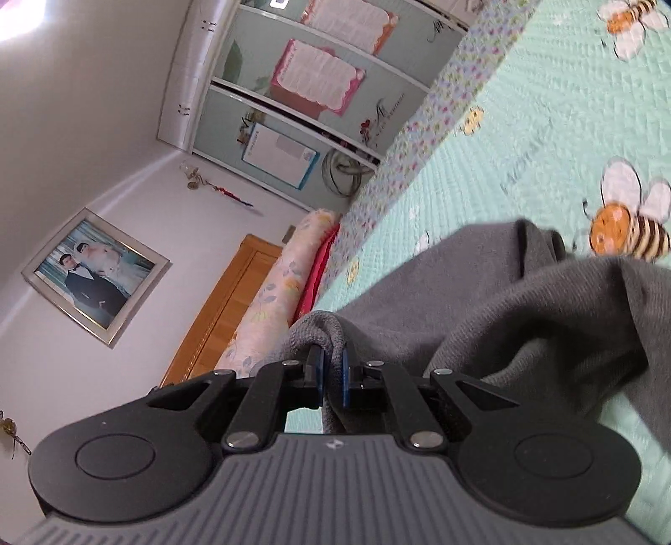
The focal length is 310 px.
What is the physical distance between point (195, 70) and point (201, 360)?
2294 mm

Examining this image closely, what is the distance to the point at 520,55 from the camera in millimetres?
449

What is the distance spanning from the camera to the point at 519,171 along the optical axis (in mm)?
352

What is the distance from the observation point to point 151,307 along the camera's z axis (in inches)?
67.01

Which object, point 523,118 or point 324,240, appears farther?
point 324,240

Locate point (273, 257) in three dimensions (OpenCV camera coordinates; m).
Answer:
(-0.442, -0.129, 2.123)

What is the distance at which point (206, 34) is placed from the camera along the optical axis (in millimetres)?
1781

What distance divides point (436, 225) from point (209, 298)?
1.532 meters

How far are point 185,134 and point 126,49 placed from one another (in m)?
1.113

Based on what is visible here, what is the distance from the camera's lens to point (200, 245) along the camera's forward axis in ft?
6.996

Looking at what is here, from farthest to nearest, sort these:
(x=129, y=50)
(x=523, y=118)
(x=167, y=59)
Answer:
(x=167, y=59), (x=129, y=50), (x=523, y=118)

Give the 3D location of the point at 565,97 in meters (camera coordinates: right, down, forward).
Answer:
(0.307, -0.243, 0.287)

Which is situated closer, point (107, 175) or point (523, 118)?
point (523, 118)

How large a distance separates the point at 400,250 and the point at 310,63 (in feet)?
6.526

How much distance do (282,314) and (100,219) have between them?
66.07 inches

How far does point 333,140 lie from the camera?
2340mm

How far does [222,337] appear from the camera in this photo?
5.370 ft

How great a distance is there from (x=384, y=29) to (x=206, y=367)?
2.415 meters

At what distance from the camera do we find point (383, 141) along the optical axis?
7.401 ft

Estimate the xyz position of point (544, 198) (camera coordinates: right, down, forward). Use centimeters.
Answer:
(22.8, -8.5, 28.3)

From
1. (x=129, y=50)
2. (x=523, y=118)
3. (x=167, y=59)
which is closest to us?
(x=523, y=118)

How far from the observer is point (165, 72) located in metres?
2.004
